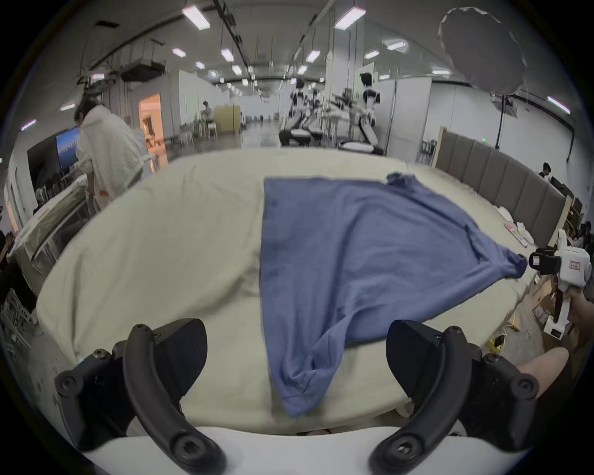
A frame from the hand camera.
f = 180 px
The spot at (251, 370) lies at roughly 13 centimeters from the camera.
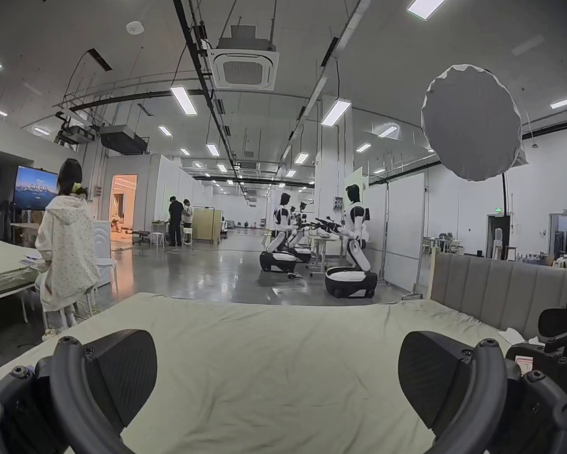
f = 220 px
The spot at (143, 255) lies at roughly 466 centimeters from the camera.
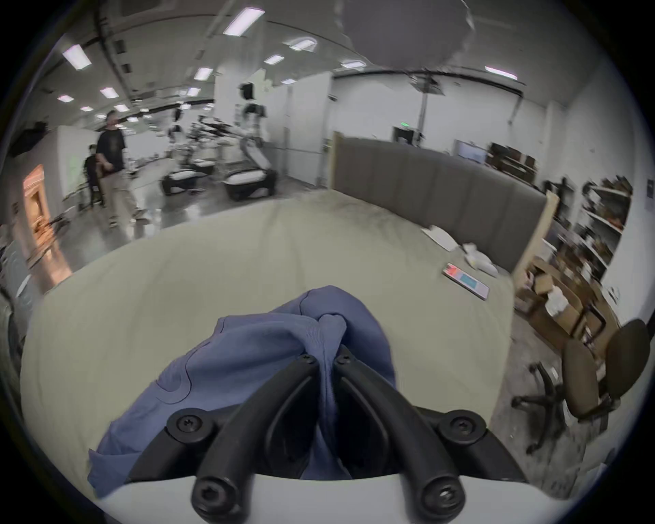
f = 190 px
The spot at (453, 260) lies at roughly 61 centimeters from the camera.
